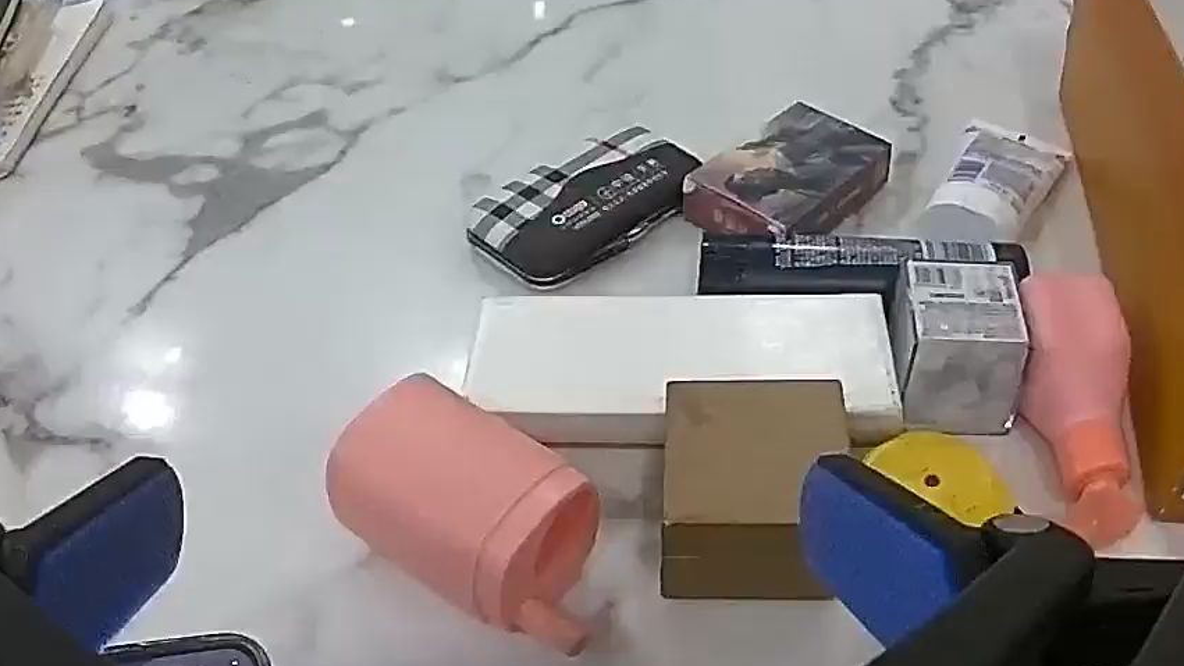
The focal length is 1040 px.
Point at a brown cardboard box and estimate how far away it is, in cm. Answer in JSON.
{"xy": [752, 477], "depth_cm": 29.6}
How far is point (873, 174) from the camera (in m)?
0.45
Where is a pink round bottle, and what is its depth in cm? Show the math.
Position in the image: (459, 498)
Edges: (343, 430), (581, 574)
Span in the image = √((581 - 343)² + (574 - 430)²) = 278 px
Physical span ≈ 8.7 cm
Distance from the camera = focal length × physical span / span in the image = 1040 × 8.7 / 278 = 32.5 cm
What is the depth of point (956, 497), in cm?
30.8
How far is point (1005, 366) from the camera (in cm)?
32.8
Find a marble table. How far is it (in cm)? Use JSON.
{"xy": [348, 74], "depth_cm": 61.2}
